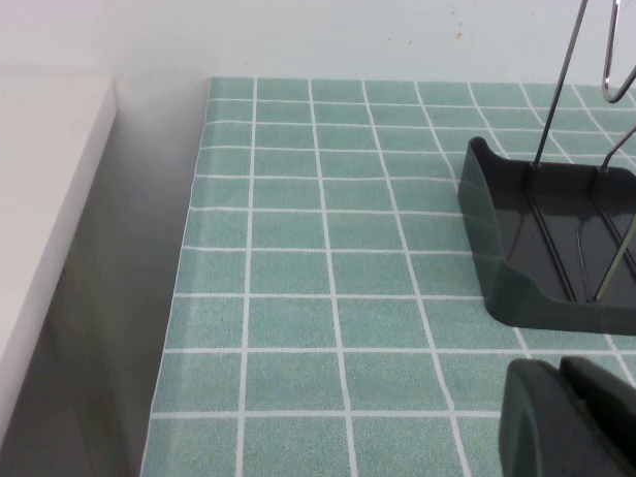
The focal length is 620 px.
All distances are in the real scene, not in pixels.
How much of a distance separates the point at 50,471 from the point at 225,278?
1.595 feet

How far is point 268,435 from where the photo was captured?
267 mm

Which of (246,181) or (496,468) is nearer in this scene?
(496,468)

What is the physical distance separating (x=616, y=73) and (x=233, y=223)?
0.40 meters

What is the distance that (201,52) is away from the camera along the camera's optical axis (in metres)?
0.52

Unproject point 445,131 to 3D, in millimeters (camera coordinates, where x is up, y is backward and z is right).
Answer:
(83, -490, 99)

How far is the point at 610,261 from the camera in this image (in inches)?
15.42

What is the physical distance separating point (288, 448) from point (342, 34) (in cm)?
36.5

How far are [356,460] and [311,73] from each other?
1.195 ft

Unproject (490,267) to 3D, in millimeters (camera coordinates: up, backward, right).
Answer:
(-17, -354, 98)

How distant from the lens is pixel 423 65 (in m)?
0.54

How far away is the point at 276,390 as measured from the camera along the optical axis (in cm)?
28.6

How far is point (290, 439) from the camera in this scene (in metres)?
0.27

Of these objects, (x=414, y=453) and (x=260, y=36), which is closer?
(x=414, y=453)

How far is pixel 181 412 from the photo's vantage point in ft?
0.89

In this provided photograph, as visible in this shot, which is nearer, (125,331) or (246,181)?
(246,181)

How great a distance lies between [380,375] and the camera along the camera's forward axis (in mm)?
297

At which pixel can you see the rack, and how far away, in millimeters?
(546, 239), 405 millimeters
